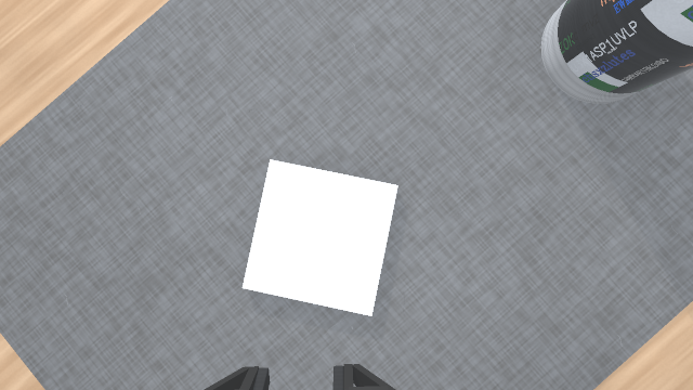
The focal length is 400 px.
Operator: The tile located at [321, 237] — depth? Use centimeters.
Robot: about 17.0 centimeters
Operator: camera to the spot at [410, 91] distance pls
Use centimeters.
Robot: about 17.9 centimeters
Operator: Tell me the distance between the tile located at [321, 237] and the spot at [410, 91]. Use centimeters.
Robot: about 7.7 centimeters
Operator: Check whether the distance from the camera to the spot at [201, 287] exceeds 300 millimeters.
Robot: no
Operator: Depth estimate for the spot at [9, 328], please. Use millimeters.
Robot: about 179 millimeters
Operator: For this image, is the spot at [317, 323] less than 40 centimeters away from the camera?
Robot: yes
